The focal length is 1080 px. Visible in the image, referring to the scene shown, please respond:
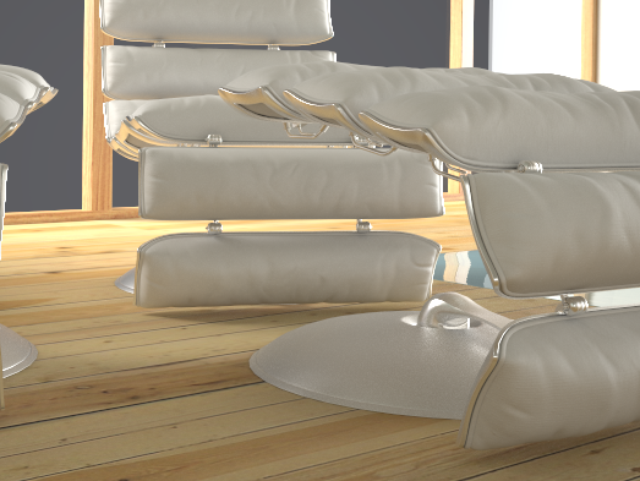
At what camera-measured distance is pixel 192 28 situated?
2.51 m

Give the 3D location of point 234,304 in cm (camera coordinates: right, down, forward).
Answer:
(-15, 11, 196)

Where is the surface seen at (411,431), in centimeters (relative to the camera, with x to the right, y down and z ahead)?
(10, 22, 128)

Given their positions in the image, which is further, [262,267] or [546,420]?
[262,267]

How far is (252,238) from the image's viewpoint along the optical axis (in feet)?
6.46

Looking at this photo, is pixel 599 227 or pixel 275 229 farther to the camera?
pixel 275 229

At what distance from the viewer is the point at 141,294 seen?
1.92 metres

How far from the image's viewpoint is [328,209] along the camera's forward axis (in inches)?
76.8

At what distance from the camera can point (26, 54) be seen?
343cm

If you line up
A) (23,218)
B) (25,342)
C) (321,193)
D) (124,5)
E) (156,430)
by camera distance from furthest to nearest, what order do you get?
(23,218), (124,5), (321,193), (25,342), (156,430)

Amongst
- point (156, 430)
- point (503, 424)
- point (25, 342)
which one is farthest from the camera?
point (25, 342)

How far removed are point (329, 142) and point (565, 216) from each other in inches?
36.1

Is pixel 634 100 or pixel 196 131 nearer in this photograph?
pixel 634 100

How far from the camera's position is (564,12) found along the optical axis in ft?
17.5

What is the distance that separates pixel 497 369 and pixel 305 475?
0.72 ft

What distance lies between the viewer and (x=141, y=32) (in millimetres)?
2483

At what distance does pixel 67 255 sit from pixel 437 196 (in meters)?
1.12

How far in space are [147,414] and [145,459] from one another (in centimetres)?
17

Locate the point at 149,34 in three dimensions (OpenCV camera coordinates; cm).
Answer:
(-40, -48, 250)

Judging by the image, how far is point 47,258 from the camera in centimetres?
264

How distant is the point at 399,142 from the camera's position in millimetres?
1280

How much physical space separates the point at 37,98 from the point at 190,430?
0.53 metres

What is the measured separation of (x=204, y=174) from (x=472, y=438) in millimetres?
838
